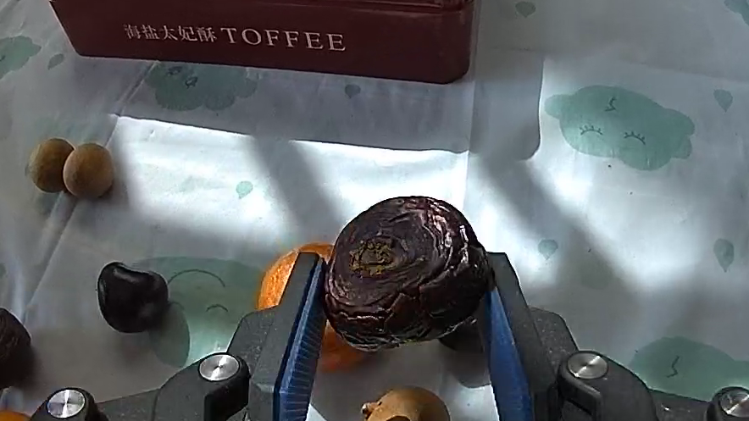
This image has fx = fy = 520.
<question>Which direction word would guide someone correctly about where the dark wrinkled purple fruit at pixel [410, 272] is relative to the small brown fruit at pixel [90, 173], left or right?</question>
<answer>right</answer>
<question>Knock the orange at pixel [335, 357] into the small brown fruit at pixel [90, 173]: which way does the small brown fruit at pixel [90, 173] go on camera, left or right?</question>
<answer>left</answer>
<question>Zoomed in at the top of this image and scrolling down, which of the small brown fruit at pixel [90, 173] or the orange at pixel [335, 357] comes into view first?</question>
<answer>the small brown fruit</answer>
